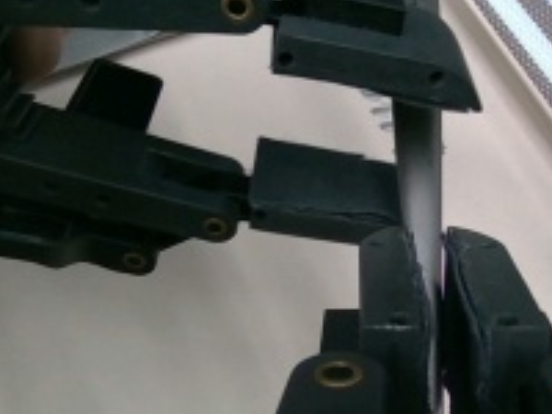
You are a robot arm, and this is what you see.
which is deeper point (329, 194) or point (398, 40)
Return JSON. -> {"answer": "point (329, 194)"}
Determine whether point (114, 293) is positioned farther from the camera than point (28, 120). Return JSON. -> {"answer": true}
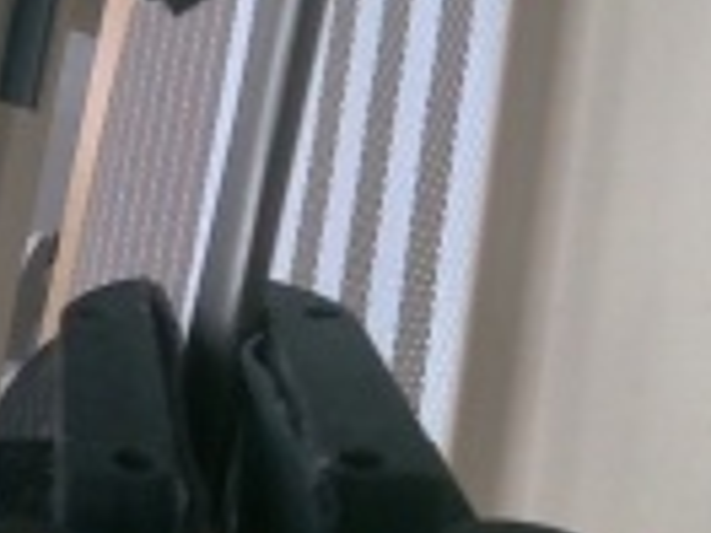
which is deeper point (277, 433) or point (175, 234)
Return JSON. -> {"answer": "point (175, 234)"}
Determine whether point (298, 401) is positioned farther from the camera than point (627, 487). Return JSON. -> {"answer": false}
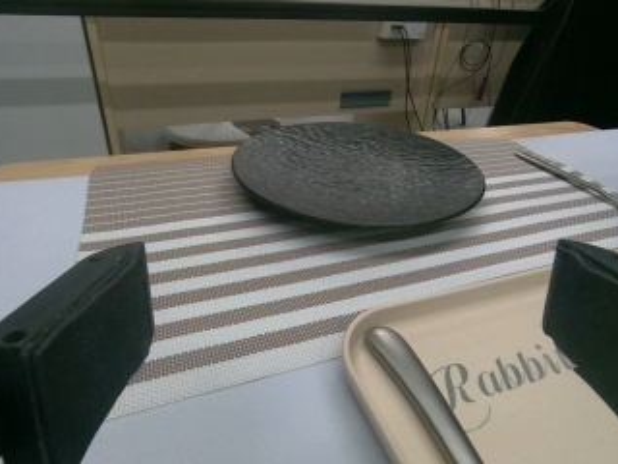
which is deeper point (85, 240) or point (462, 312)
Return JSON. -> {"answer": "point (85, 240)"}
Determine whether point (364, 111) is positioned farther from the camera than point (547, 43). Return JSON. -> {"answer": true}
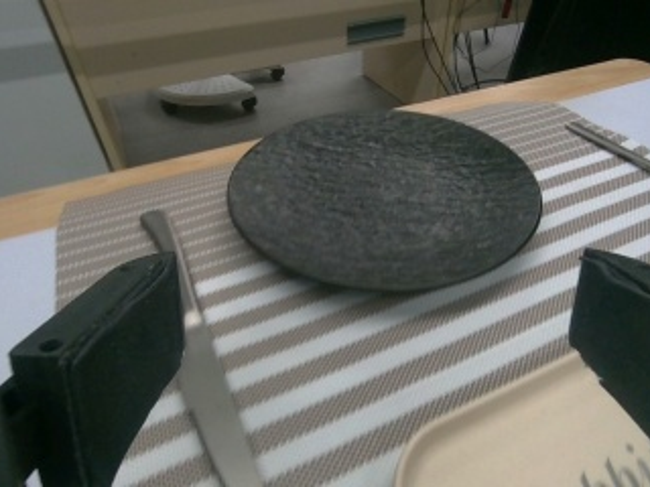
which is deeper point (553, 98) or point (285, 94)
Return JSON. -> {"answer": "point (285, 94)"}
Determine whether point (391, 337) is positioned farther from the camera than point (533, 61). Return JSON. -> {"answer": false}
